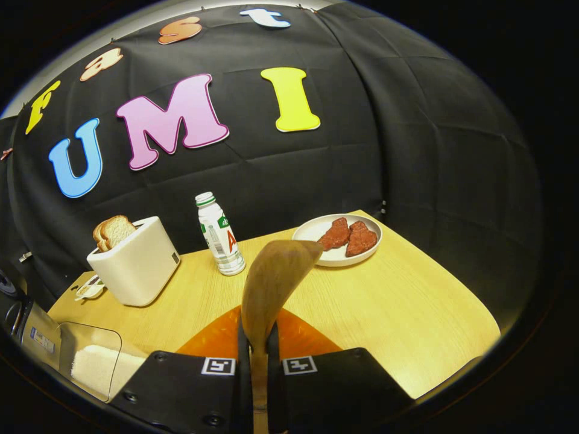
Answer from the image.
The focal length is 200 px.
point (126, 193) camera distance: 477 millimeters
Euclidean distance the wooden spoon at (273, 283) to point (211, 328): 55 millimeters
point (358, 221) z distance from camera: 449 millimeters
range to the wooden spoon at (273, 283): 87 millimeters
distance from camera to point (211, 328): 91 millimeters
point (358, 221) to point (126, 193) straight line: 719 millimeters
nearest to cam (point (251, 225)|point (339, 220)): point (339, 220)
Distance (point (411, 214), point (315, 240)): 506 millimeters
